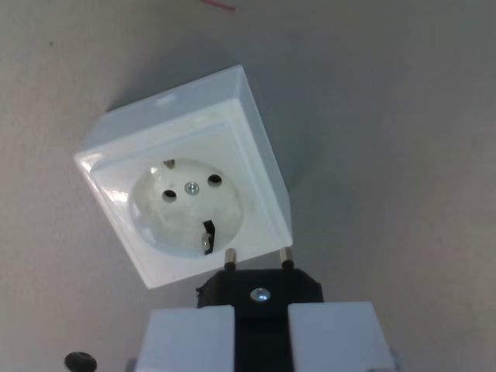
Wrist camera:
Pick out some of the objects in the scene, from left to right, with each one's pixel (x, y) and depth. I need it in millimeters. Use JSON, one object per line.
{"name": "white power socket", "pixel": [185, 175], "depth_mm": 166}
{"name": "black plastic part", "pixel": [209, 227], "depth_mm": 176}

